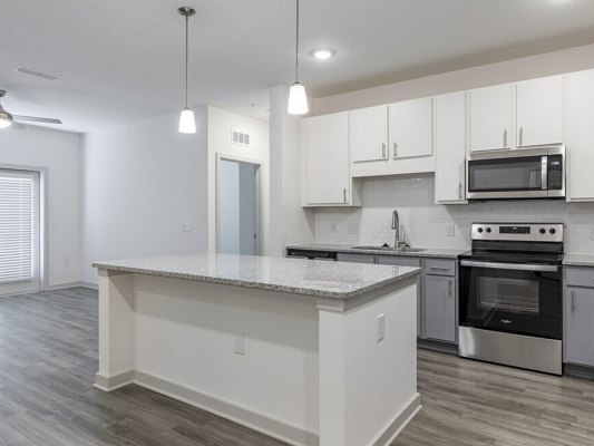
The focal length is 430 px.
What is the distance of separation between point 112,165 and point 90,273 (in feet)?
6.16

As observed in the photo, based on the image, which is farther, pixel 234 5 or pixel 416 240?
pixel 416 240

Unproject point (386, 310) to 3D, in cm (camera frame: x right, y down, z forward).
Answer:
(47, 46, 223)

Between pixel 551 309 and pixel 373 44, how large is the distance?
249cm

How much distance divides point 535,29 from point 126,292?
11.9 feet

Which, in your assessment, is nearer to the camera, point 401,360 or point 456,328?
point 401,360

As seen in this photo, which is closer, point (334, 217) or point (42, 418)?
point (42, 418)

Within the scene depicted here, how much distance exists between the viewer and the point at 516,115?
3.54 metres

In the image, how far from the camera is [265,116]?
5873 millimetres

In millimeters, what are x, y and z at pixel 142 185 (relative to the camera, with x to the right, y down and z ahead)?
(-2234, -538, 6153)

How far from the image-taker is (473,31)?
10.8 feet

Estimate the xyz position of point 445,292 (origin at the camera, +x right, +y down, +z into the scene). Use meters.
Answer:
(1.27, 0.60, 3.65)

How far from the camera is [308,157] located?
475cm

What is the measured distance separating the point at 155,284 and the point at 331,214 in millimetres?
2454

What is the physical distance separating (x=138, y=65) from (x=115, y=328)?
95.8 inches

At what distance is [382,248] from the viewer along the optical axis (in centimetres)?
438

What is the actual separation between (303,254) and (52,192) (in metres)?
4.79

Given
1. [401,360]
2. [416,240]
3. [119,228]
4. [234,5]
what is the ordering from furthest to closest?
1. [119,228]
2. [416,240]
3. [234,5]
4. [401,360]

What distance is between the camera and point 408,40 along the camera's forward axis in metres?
3.44

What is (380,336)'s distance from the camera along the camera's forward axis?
217 centimetres

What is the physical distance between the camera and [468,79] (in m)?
4.08

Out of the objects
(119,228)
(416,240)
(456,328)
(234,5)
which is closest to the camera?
(234,5)

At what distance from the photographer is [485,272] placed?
136 inches
